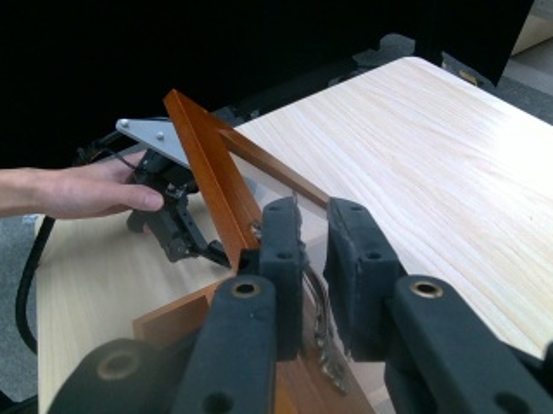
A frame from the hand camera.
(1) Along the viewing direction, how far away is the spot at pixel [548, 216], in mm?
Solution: 358 mm
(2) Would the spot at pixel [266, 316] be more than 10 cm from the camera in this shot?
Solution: no
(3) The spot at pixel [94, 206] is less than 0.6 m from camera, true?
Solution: yes
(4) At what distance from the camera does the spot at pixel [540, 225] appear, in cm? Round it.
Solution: 35 cm
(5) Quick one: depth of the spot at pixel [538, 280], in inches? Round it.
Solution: 13 in
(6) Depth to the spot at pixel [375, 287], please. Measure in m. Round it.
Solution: 0.08 m
